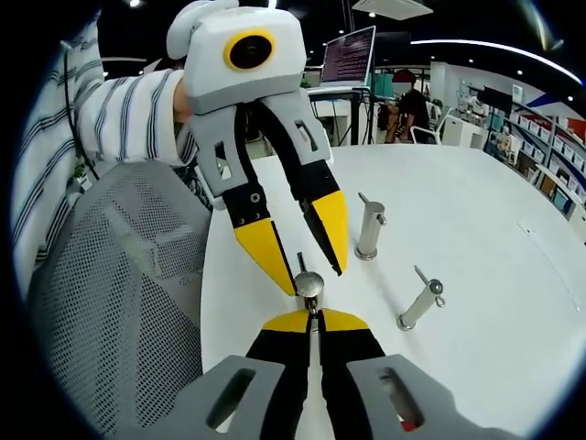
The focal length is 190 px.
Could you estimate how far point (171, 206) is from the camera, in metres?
The camera is 0.231 m from point (171, 206).
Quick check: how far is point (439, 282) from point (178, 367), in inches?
~9.4 in
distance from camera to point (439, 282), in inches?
Maybe 4.0 in.
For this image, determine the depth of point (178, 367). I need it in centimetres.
Roughly 12.0 cm from the viewpoint.
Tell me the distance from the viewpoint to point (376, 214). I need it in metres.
About 0.166 m from the camera.
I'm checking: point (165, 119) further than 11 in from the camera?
no
